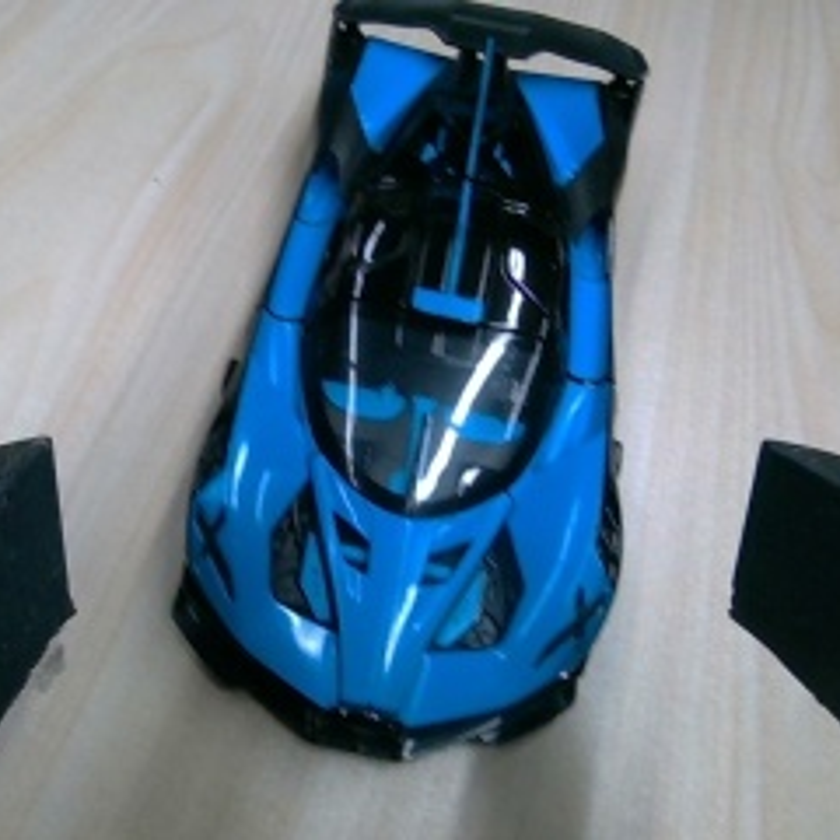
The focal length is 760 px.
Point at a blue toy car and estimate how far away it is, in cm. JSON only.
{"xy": [397, 593], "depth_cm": 11.2}
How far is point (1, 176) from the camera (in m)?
0.173
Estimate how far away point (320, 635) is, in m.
0.112
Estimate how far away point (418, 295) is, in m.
0.132
